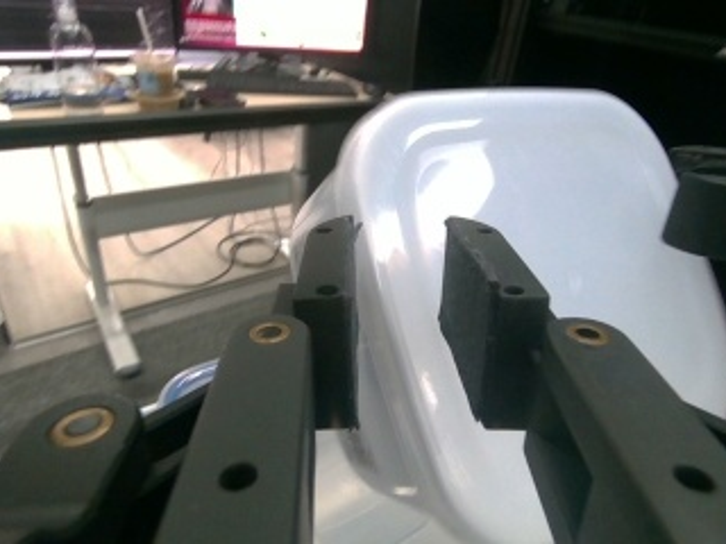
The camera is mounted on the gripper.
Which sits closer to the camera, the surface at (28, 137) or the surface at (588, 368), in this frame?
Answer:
the surface at (588, 368)
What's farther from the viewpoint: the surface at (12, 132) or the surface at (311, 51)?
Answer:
the surface at (311, 51)
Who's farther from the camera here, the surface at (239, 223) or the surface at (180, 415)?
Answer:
the surface at (239, 223)
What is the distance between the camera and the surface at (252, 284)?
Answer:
around 1876 mm
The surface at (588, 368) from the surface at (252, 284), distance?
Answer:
around 1869 mm
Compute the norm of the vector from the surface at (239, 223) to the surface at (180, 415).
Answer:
around 2276 mm
